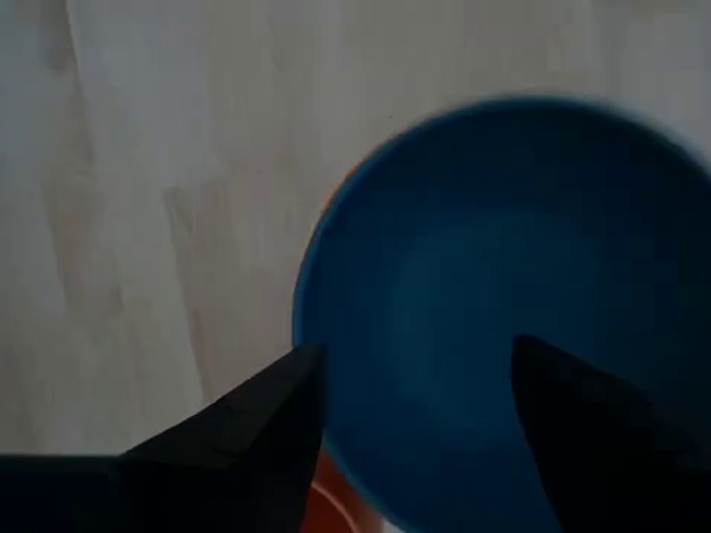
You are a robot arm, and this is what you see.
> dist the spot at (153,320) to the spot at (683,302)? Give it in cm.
approximately 28.2 cm
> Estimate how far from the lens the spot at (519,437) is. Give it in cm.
approximately 19.1 cm
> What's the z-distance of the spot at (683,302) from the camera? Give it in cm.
approximately 16.6 cm
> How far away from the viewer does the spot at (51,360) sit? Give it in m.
approximately 0.325 m
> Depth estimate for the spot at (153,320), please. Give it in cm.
approximately 30.6 cm
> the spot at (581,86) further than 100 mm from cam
yes
